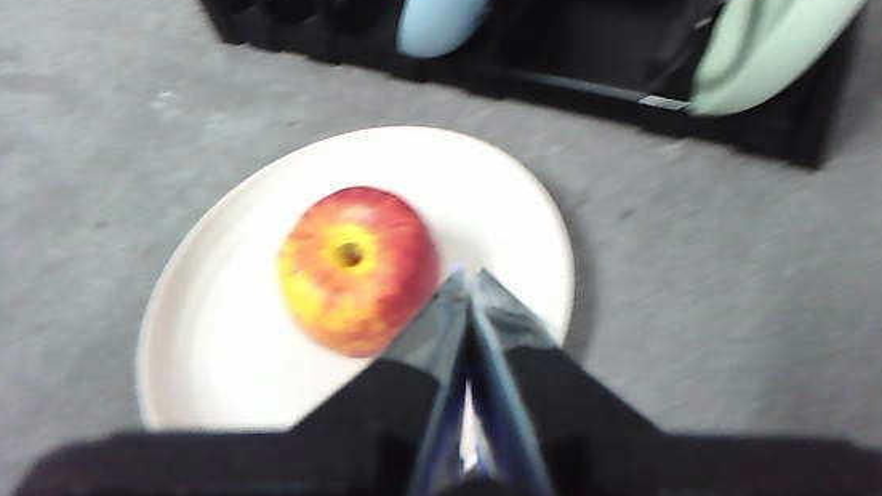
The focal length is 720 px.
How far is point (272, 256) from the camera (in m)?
0.372
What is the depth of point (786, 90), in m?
0.347
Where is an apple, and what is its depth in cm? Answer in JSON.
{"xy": [356, 263], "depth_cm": 30.2}
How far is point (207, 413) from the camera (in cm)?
31.9
